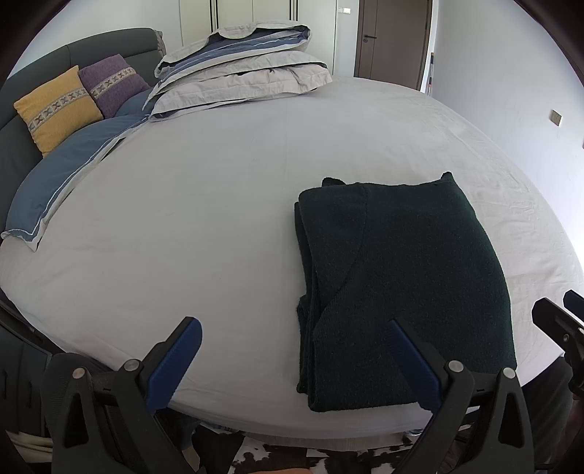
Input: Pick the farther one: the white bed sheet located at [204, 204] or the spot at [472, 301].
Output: That's the white bed sheet located at [204, 204].
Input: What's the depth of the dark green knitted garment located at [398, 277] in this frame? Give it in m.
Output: 0.175 m.
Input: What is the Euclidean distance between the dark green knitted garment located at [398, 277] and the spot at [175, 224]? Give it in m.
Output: They're about 0.273 m apart.
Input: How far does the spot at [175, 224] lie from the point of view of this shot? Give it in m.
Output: About 0.274 m.
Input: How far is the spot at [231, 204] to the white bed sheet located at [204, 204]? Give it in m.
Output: It's about 0.042 m.
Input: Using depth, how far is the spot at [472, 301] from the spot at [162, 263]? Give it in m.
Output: Close to 0.331 m.
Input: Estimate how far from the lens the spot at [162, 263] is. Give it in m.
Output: 0.234 m, roughly.
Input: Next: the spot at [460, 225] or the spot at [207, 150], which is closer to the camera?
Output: The spot at [460, 225] is the nearer one.
